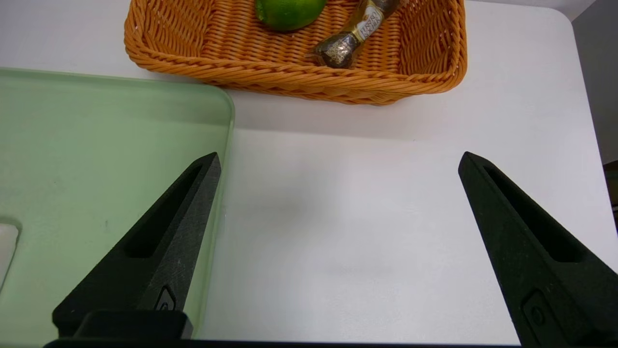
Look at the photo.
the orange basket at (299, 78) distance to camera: 26.0 centimeters.
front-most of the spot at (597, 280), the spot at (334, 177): The spot at (597, 280).
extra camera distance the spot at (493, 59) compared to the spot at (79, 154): 6.5 centimeters.
